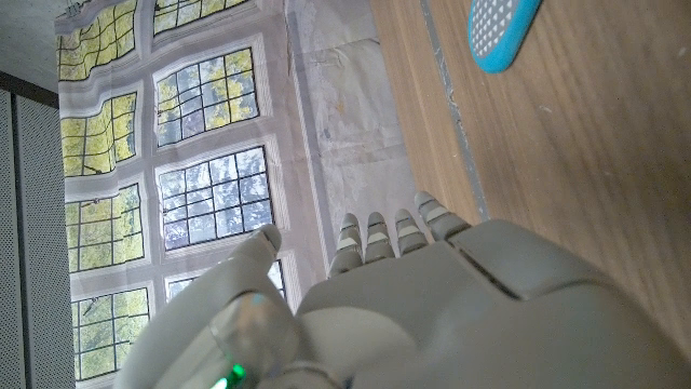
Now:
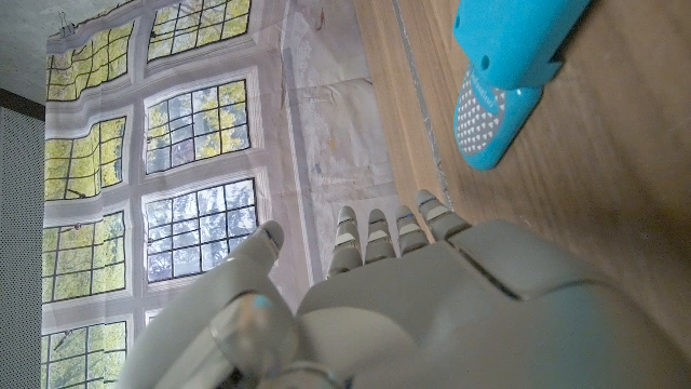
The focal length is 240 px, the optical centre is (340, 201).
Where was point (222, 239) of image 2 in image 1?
[236, 206]
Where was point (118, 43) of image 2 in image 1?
[123, 19]
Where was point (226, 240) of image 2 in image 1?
[239, 207]
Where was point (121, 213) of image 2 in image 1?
[136, 185]
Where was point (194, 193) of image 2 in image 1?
[206, 163]
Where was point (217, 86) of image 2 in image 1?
[223, 56]
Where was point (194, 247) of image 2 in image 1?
[209, 215]
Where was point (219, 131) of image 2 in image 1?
[228, 100]
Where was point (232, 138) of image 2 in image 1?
[241, 107]
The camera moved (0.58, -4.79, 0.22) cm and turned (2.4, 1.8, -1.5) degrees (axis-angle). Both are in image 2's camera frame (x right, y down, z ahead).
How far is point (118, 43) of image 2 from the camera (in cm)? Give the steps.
Same point in image 1: (123, 19)
Lens distortion: small, but non-square pixels can throw off triangulation
Depth ≈ 65.1 cm
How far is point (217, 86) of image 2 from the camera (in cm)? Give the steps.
Same point in image 1: (223, 56)
Lens distortion: small, but non-square pixels can throw off triangulation
Depth ≈ 56.7 cm
